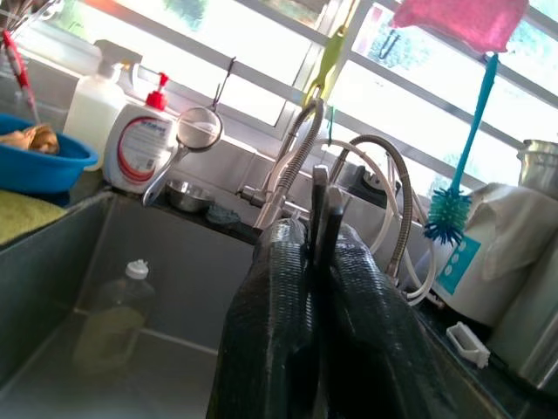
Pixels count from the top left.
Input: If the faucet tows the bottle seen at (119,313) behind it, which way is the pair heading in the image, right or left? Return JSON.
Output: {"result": "right"}
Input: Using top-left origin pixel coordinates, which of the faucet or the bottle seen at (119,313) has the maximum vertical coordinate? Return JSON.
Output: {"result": "the bottle"}
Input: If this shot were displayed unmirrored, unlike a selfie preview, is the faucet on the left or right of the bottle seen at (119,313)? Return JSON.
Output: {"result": "right"}
